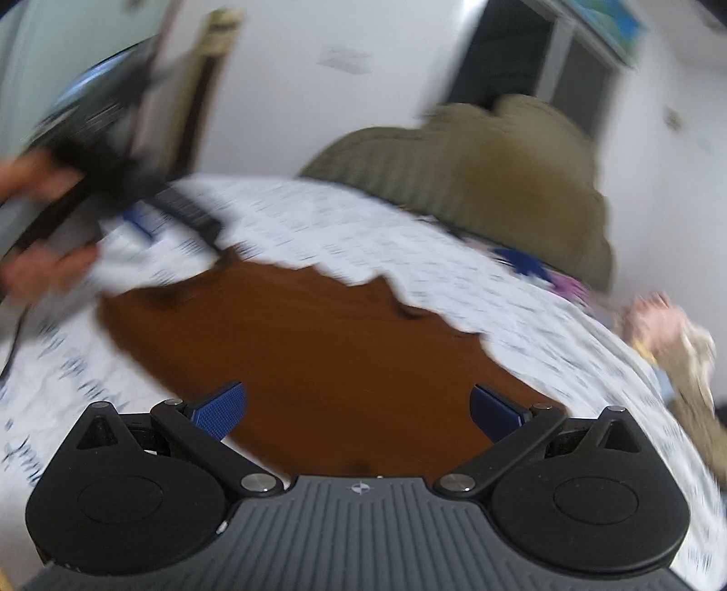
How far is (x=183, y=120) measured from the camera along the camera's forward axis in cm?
87.0

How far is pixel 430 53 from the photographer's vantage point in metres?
1.090

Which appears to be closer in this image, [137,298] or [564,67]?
[137,298]

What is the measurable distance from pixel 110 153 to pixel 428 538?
222 millimetres

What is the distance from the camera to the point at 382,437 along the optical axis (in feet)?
0.650

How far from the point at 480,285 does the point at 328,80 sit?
3.412ft

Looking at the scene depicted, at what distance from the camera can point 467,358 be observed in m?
0.315

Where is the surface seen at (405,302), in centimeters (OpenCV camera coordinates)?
(4.8, -0.2, 37.8)

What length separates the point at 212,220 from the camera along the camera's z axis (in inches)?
7.67

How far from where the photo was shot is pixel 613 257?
1711mm

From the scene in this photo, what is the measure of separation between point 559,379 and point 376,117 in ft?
3.925

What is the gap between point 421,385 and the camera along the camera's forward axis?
25.5 cm

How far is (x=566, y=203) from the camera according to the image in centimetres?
146.8

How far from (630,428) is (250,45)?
4.702 feet

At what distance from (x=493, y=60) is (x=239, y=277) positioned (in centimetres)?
159.3

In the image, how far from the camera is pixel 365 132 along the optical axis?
1187 mm

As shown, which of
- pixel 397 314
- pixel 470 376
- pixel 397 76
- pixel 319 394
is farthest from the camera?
pixel 397 76

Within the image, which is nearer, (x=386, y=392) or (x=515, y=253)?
(x=386, y=392)

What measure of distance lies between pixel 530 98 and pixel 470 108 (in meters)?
0.337

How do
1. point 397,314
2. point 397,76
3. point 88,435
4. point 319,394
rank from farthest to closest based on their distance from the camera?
point 397,76
point 397,314
point 319,394
point 88,435

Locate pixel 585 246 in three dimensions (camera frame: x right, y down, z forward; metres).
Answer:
(1.278, -0.333, 1.619)

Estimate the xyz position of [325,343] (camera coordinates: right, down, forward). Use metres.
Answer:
(-0.028, 0.030, 0.256)

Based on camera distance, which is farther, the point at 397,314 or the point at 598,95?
the point at 598,95
